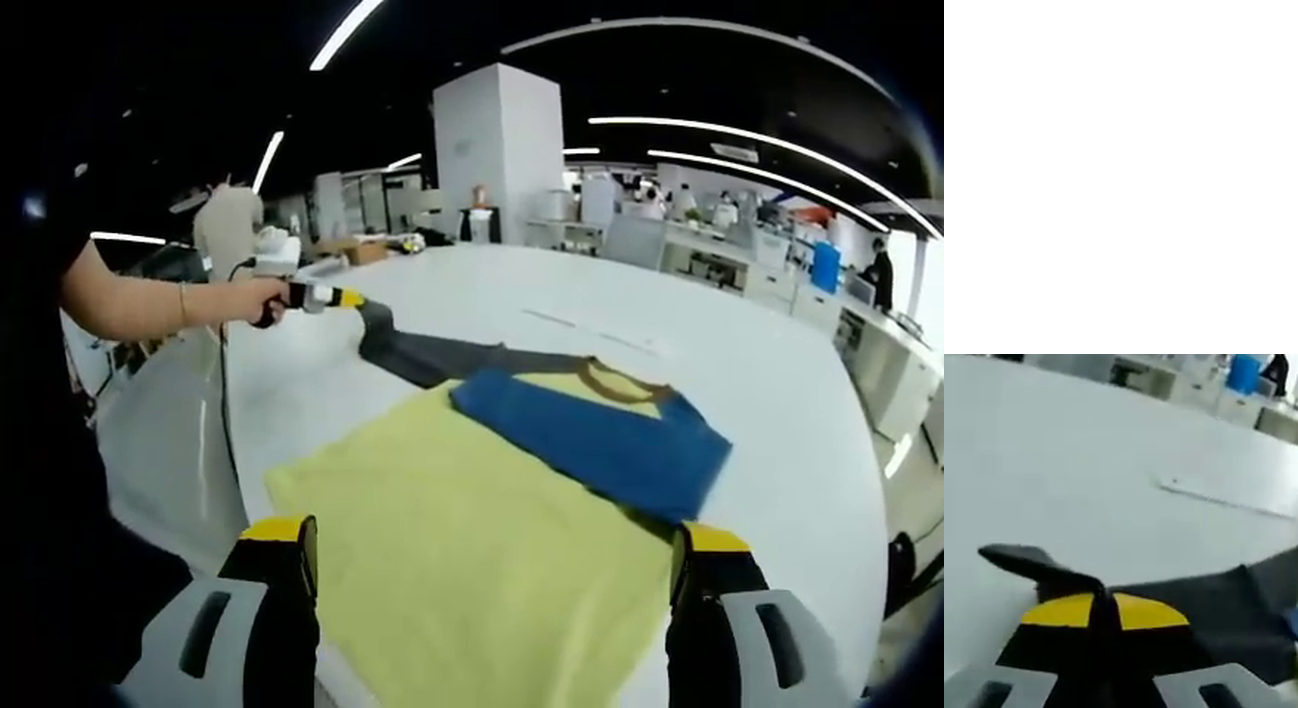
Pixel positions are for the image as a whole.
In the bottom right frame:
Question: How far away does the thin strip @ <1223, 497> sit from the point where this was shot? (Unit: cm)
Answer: approx. 45.6 centimeters

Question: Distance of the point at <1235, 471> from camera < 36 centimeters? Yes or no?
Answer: no

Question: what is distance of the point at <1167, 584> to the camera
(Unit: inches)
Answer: approx. 10.7 inches

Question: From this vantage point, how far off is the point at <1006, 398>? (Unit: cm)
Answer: approx. 54.1 centimeters

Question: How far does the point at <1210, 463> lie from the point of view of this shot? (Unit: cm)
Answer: approx. 56.0 centimeters

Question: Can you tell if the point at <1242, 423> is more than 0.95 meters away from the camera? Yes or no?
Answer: yes

